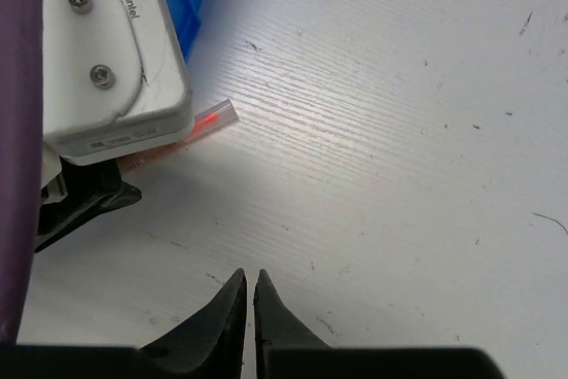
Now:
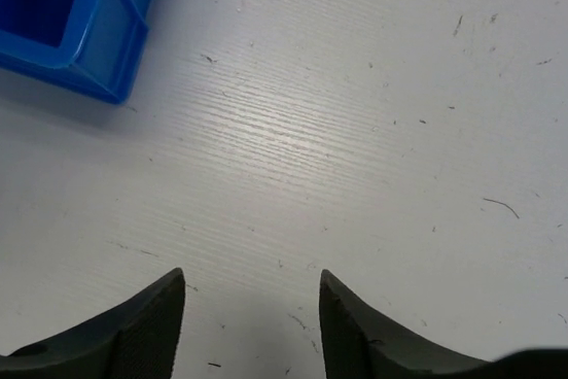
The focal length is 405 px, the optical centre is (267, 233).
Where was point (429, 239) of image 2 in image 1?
[471, 252]
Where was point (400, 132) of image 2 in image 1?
[451, 137]
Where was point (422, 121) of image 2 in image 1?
[475, 126]
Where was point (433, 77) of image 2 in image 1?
[492, 80]
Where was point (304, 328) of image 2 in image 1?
[331, 332]
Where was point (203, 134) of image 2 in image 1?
[242, 126]
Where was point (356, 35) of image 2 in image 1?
[413, 29]
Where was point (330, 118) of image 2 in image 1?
[378, 118]
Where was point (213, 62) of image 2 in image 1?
[258, 50]
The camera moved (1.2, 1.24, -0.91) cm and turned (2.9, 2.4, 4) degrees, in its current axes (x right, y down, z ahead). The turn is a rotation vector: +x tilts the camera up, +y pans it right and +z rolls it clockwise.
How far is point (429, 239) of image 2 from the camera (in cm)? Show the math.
Same point in image 1: (471, 252)
Lens distortion: small
Corrected for the turn = (471, 252) rotated by (-2.9, -2.4, -4) degrees = (452, 259)
Disparity in x = 452 - 429 = 23 px
Pixels from centre = 452 - 267 = 185 px
Depth = (focal length * move right - pixels from centre * move ahead) / disparity = (405 * 1.2 - 185 * (-0.91)) / 23 = (486 - (-168.35)) / 23 = 654.35 / 23 = 28.4 cm
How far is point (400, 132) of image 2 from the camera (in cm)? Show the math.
Same point in image 1: (451, 137)
Lens distortion: small
Corrected for the turn = (451, 137) rotated by (-2.9, -2.4, -4) degrees = (423, 148)
Disparity in x = 423 - 400 = 23 px
Pixels from centre = 423 - 267 = 156 px
Depth = (focal length * move right - pixels from centre * move ahead) / disparity = (405 * 1.2 - 156 * (-0.91)) / 23 = (486 - (-141.96)) / 23 = 627.96 / 23 = 27.3 cm
